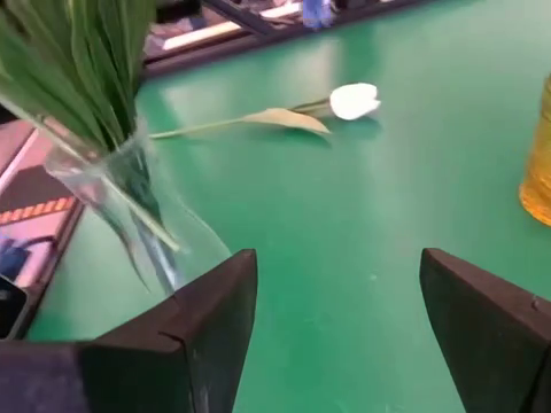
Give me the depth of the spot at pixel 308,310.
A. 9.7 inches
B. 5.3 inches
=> A
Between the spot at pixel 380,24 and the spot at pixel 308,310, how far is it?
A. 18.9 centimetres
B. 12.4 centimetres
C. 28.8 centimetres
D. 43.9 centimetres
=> D
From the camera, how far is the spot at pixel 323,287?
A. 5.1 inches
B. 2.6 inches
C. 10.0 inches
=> C
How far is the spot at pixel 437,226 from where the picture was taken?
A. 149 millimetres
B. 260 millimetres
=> B
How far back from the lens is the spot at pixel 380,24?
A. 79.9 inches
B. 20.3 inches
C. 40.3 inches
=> B
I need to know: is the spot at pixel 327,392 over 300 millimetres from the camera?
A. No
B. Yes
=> A
